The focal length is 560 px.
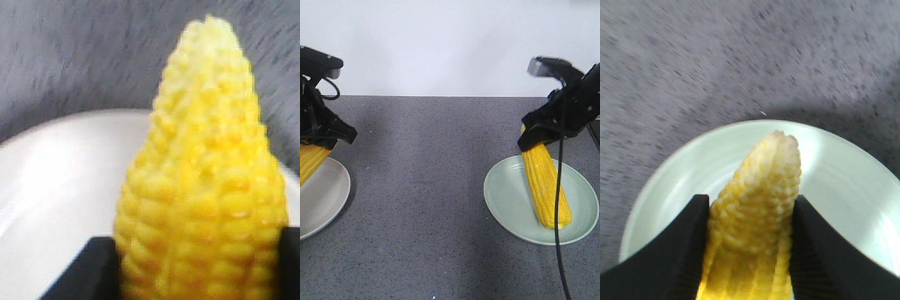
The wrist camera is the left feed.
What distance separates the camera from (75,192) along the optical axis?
248mm

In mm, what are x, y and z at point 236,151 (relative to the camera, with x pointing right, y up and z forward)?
(17, 0, 107)

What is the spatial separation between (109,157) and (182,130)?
0.133 m

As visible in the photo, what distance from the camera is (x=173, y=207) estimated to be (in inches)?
4.18

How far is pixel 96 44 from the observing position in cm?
25.1

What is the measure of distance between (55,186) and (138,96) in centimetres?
5.3

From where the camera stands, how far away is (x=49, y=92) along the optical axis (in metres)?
0.258

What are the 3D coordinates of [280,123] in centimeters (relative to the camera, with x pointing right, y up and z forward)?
(5.4, 1.1, 22.8)

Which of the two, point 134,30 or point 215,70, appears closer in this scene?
point 215,70

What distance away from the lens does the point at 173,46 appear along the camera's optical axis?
0.247 meters

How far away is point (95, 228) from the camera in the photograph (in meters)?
0.237

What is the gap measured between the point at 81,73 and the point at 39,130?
3.2 centimetres

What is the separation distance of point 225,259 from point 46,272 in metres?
0.157

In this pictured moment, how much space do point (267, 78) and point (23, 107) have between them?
0.111 meters

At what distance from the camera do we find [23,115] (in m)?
0.259

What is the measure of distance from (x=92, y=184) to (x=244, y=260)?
0.145 m

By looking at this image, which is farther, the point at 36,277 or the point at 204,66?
the point at 36,277

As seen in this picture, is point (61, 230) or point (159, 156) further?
point (61, 230)

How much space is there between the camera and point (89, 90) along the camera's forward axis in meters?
0.250

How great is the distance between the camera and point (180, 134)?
0.109 metres

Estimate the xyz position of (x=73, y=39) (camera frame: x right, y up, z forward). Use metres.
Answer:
(-0.034, 0.050, 0.255)
